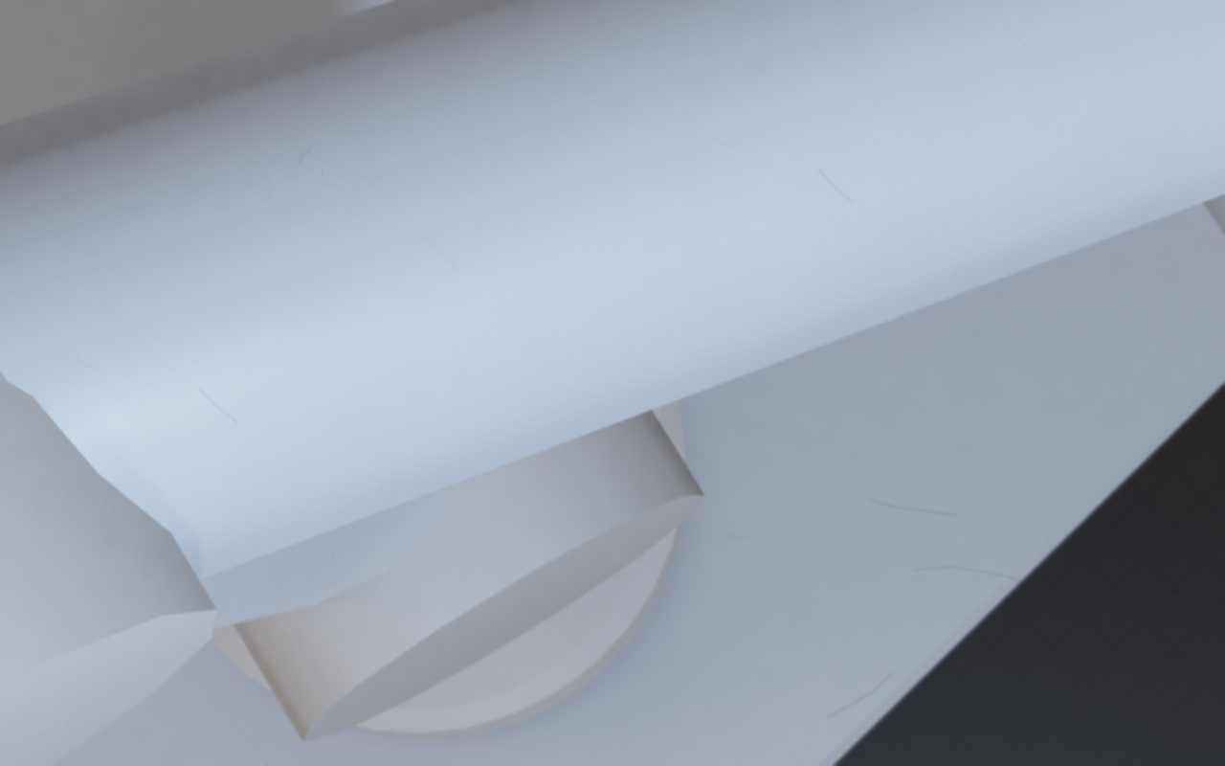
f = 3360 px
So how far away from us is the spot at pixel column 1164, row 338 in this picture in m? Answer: 0.69
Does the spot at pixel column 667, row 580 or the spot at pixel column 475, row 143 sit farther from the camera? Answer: spot at pixel column 667, row 580
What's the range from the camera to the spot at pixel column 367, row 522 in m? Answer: 0.51
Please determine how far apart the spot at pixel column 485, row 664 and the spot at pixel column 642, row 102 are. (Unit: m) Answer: 0.25
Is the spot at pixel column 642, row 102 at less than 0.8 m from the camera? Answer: yes
